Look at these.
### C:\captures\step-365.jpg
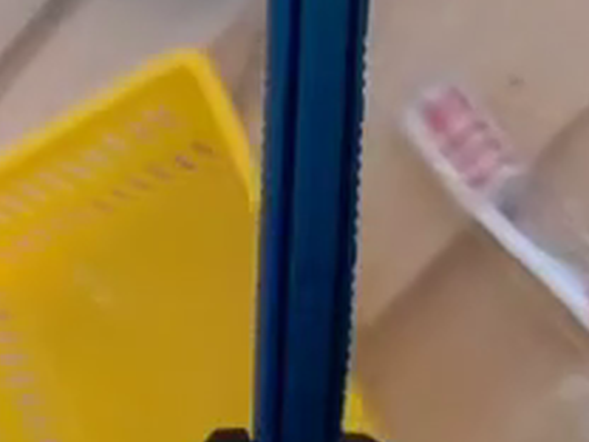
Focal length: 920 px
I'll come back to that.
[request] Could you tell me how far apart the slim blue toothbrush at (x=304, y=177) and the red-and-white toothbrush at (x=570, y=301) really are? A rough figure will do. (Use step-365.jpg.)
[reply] 17cm
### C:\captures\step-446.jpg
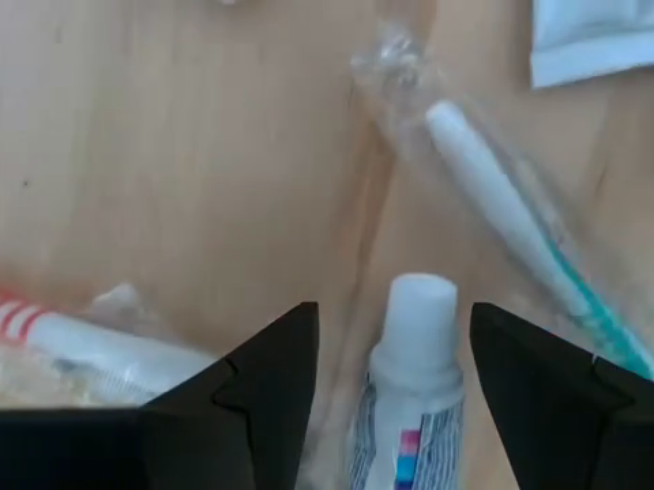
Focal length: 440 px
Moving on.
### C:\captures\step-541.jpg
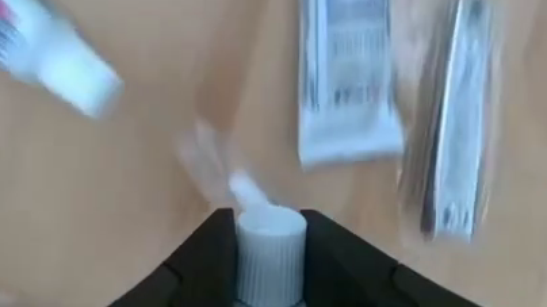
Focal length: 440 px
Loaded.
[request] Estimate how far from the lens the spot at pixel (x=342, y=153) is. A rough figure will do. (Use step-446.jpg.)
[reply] 11cm
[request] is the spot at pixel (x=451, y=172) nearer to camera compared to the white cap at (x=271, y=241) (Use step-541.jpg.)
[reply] Nope
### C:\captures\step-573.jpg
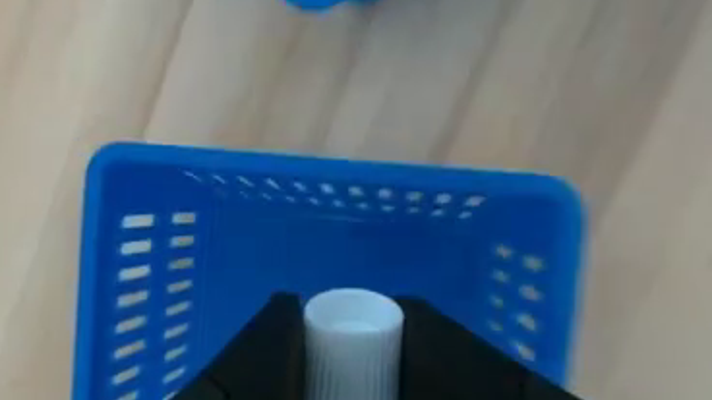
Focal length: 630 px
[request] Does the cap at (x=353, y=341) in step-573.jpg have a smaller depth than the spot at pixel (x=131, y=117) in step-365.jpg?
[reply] Yep
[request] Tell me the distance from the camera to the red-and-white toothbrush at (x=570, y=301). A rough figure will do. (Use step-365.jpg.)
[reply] 25cm
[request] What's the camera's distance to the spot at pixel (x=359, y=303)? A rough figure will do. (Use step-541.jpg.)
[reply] 7cm
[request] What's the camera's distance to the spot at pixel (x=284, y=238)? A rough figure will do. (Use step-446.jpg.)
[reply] 11cm
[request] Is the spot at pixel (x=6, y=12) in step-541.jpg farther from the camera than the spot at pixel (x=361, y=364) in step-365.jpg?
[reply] Nope
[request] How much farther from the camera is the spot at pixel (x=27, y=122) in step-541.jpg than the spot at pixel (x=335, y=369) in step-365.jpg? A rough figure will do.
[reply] 4cm
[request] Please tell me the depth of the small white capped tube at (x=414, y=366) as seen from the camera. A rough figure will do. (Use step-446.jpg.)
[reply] 10cm
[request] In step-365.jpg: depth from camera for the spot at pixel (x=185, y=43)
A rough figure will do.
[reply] 29cm
